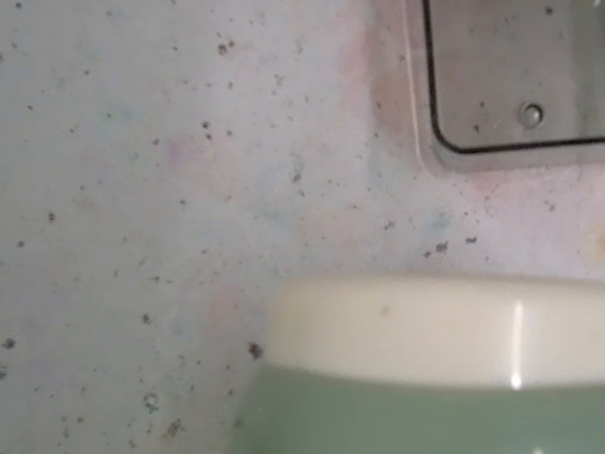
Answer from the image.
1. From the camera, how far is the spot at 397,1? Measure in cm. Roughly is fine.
About 14 cm.
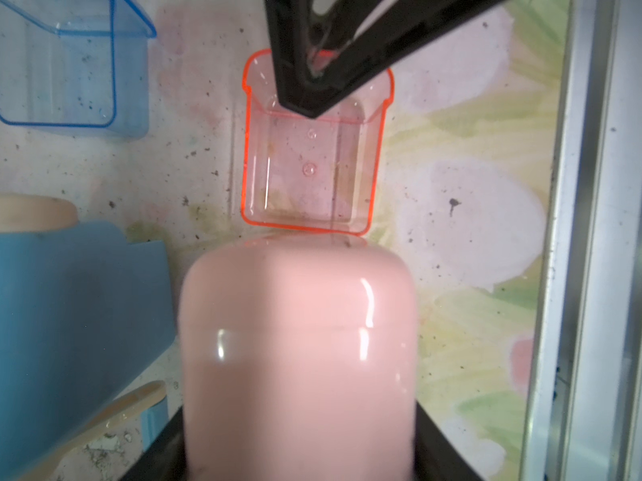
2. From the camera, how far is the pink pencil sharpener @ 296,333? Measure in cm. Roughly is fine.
About 5 cm.
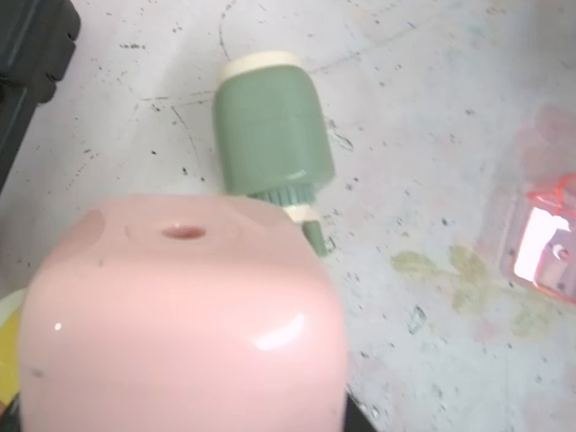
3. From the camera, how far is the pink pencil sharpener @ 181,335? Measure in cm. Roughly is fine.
About 6 cm.
